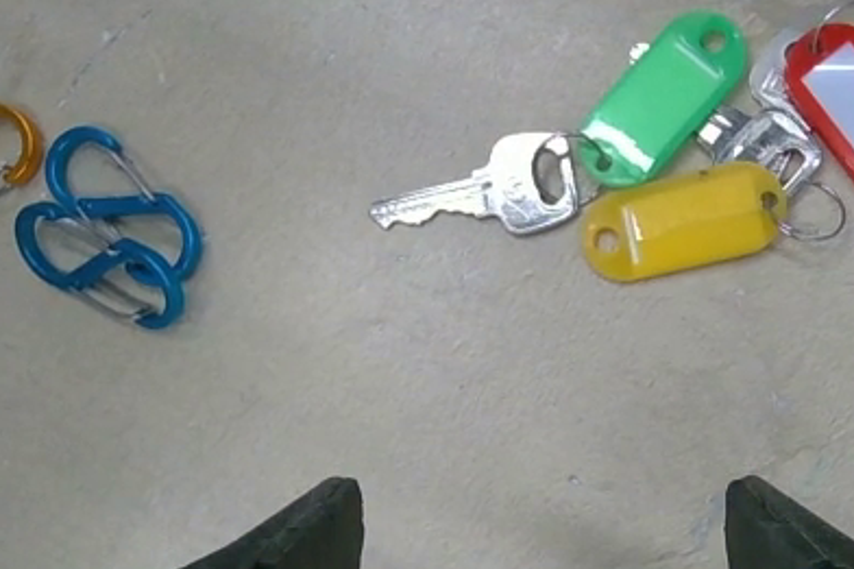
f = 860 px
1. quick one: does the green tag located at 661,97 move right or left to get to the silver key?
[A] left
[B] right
[A] left
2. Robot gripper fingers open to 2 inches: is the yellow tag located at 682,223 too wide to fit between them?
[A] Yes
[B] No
[B] No
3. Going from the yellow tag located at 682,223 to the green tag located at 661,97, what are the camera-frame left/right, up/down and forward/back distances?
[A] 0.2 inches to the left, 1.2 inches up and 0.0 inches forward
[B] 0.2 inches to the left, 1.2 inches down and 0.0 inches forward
[A] 0.2 inches to the left, 1.2 inches up and 0.0 inches forward
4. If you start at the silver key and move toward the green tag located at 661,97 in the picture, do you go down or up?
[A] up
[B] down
[A] up
